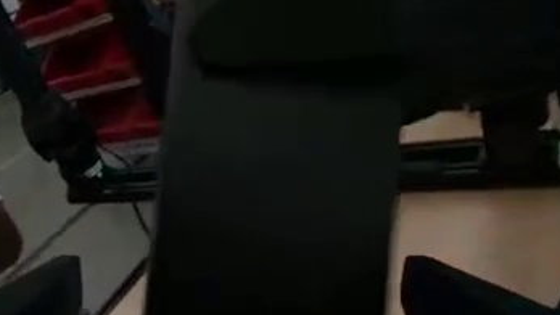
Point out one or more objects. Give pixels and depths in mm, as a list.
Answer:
- strip [261, 219]: 103 mm

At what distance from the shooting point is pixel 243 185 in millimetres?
103

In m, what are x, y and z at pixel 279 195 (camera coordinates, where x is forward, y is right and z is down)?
(0.103, 0.000, 0.007)

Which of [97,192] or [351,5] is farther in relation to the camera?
[97,192]

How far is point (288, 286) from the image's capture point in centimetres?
10.1

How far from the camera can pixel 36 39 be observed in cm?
191.7

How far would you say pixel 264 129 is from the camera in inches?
4.12

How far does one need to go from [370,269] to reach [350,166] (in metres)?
0.02

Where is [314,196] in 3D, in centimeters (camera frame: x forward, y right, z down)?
(10.4, 0.6, 0.8)

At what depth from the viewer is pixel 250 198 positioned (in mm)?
103

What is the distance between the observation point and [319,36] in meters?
0.10

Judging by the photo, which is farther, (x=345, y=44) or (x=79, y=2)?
(x=79, y=2)

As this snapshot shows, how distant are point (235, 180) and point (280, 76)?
0.02 meters

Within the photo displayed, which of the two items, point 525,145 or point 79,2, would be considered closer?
point 525,145

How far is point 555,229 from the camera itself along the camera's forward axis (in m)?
0.45

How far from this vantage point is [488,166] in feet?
1.64

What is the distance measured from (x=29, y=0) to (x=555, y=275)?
78.03 inches

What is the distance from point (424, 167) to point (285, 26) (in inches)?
17.45
